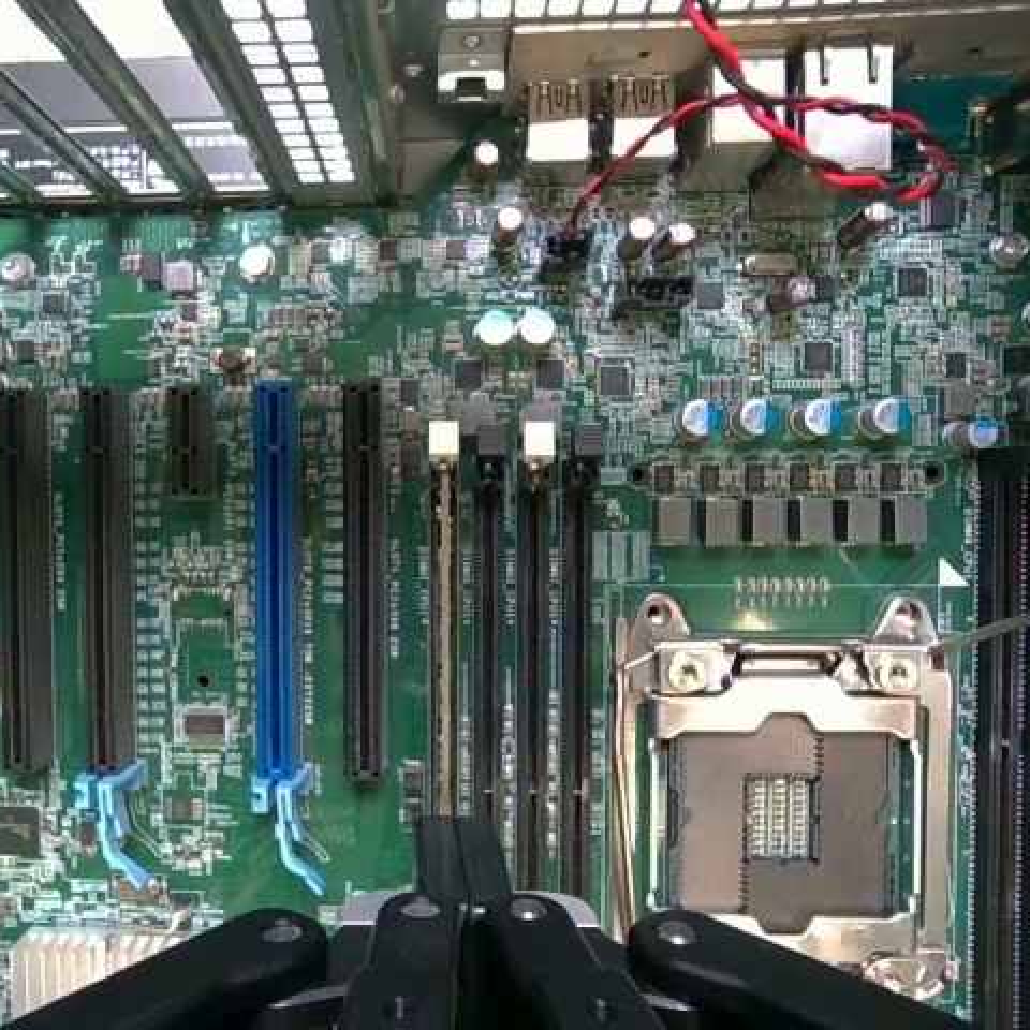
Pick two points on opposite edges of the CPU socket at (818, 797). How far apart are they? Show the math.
Real span ≈ 7.6 cm
Endpoints: (619, 797), (953, 797)
Apparent span = 953 - 619 = 334 px
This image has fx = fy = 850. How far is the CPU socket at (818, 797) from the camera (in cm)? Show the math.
Distance = focal length · real span / apparent span = 850 · 7.6 / 334 = 19.3 cm
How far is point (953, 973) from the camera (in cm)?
19.0
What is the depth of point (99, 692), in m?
0.198
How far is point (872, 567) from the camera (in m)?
0.192
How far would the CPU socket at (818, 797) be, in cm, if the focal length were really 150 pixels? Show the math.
Distance = focal length · real span / apparent span = 150 · 7.6 / 334 = 3.4 cm
